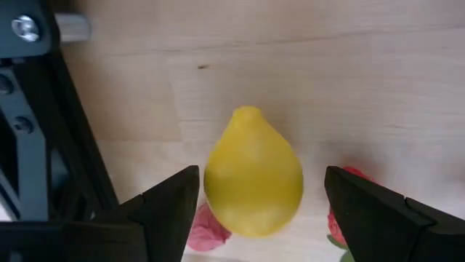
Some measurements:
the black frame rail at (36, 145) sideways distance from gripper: left by 11.0 cm
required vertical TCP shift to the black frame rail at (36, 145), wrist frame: up by 0.9 cm
